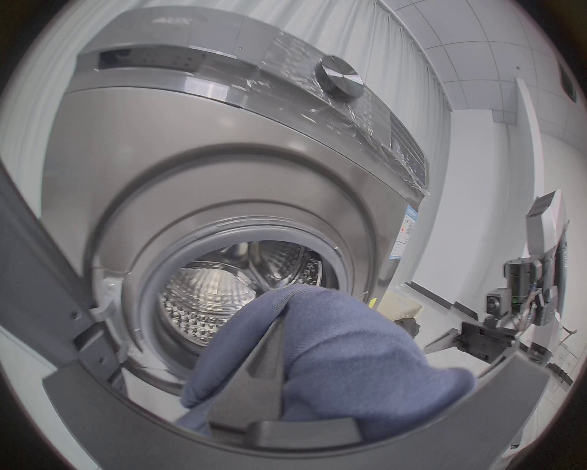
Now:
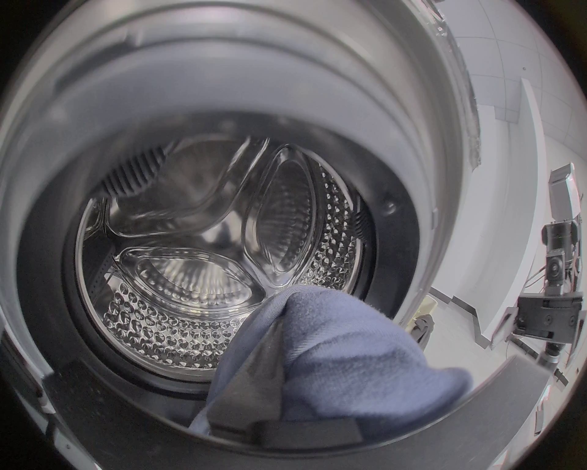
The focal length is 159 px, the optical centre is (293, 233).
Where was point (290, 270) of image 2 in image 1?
[286, 277]
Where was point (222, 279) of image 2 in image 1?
[232, 284]
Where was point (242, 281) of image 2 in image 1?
[249, 286]
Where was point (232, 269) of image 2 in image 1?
[241, 276]
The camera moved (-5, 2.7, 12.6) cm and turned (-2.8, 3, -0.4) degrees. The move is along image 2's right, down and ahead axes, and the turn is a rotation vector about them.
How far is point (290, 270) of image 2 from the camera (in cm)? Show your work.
Same point in image 1: (286, 277)
Lens distortion: small
Corrected for the turn = (286, 277) rotated by (2.8, -3, 0.4) degrees = (277, 269)
Shift in x = 277 − 290 = -13 px
Pixels from centre = 277 − 293 = -16 px
Depth = (focal length × move right − pixels from centre × move ahead) ÷ shift = (159 × (-5) − (-16) × 12.6) ÷ (-13) = (-795 − (-201.6)) ÷ (-13) = -593.4 ÷ (-13) = 45.6 cm
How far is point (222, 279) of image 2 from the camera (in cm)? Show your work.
Same point in image 1: (232, 284)
Lens distortion: small
Corrected for the turn = (232, 284) rotated by (2.8, -3, 0.4) degrees = (223, 276)
Shift in y = 276 − 279 = -3 px, too small to triangulate
Estimated depth ≈ 35.5 cm
